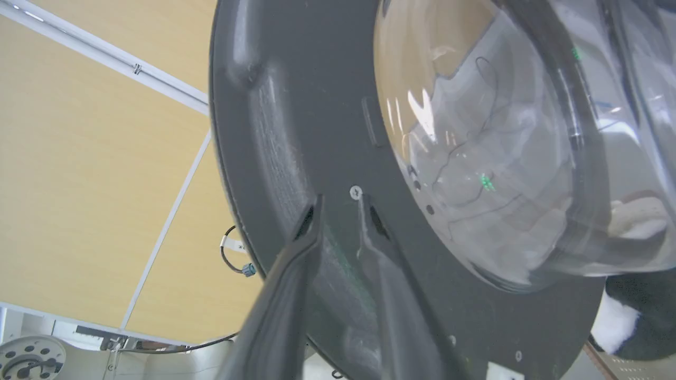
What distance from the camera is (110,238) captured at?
0.90 m

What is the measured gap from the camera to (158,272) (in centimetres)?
100.6

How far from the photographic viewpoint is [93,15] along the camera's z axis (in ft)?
2.22

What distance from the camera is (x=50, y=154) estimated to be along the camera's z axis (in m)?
0.75

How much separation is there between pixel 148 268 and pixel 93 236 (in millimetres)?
218

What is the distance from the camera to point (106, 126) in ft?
2.58

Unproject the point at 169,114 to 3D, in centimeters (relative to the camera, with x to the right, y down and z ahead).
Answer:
(-54.5, -23.6, 83.5)

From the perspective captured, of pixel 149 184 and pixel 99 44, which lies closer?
pixel 99 44

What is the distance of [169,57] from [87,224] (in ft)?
2.08

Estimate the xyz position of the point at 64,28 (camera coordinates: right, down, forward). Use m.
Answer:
(-0.748, -0.437, 0.664)

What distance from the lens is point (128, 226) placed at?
909 mm

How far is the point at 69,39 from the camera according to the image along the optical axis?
678 mm

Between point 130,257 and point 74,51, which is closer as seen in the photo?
point 74,51

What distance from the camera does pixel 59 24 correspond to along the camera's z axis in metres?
0.66

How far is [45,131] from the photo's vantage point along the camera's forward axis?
73.1 cm

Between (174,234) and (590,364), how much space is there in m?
1.16

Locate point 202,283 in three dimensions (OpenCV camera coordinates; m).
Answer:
(-0.549, 0.395, 1.052)

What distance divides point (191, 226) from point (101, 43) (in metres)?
0.64

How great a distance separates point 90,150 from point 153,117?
0.22 m

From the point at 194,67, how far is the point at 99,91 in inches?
11.16
